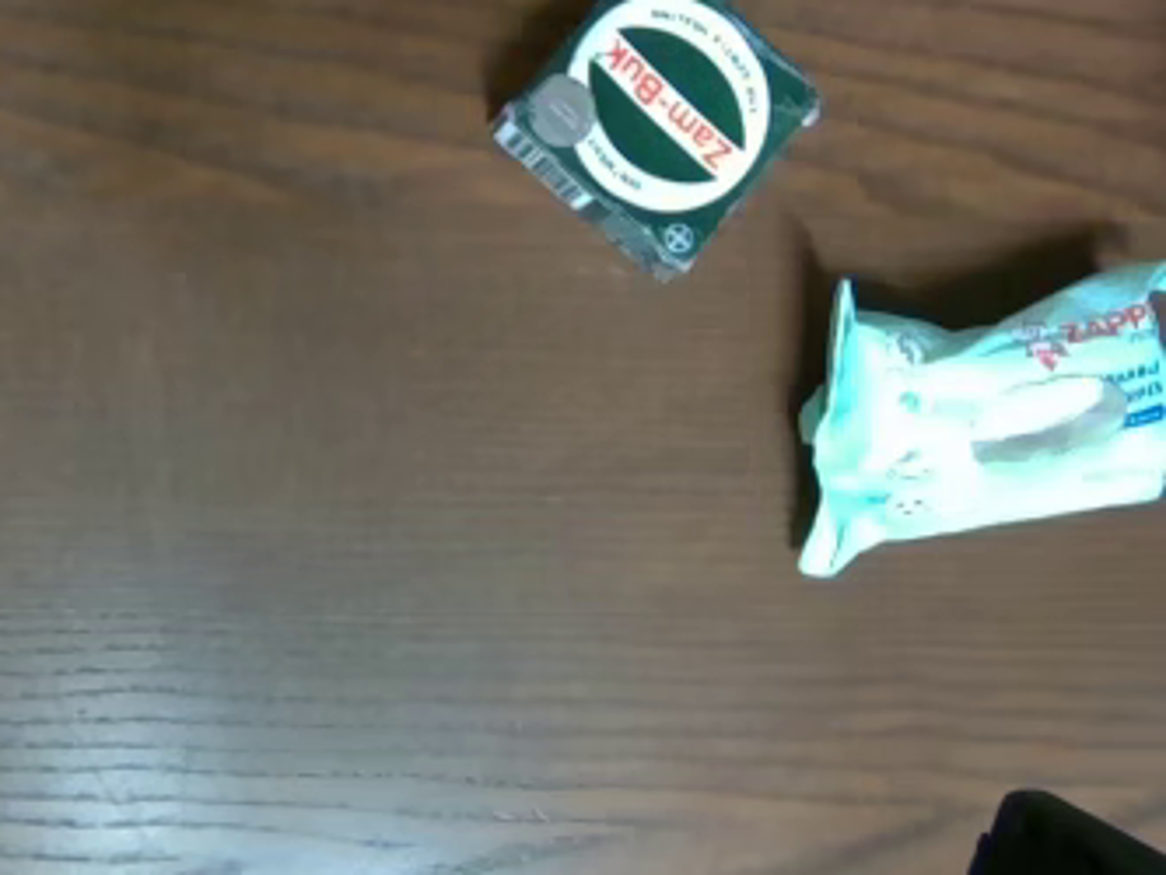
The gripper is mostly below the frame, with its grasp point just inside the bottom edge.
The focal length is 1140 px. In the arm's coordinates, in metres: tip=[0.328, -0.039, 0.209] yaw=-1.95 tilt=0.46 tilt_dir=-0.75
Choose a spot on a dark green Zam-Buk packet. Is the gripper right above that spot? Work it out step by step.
Dark green Zam-Buk packet: at (656, 120)
Where the gripper would land: (271, 558)
Gap right in the picture ≈ 0.097 m
Gap up in the picture ≈ 0.117 m
Picture right, in the arm's axes = (cos(yaw), sin(yaw)) = (cos(-1.95), sin(-1.95)) = (-0.370, -0.929)
Picture up, in the arm's axes = (-sin(yaw), cos(yaw)) = (0.929, -0.370)
Move = gap right · picture right + gap up · picture up = 0.097 · (-0.370, -0.929) + 0.117 · (0.929, -0.370) = (0.073, -0.133) m
Target = tip + move = (0.328, -0.039) + (0.073, -0.133) = (0.401, -0.172) m
Distance to move = √(0.073² + (-0.133)²) = 0.152 m
Lined up (within 0.02 m)? 0.152 ≥ 0.02, so no
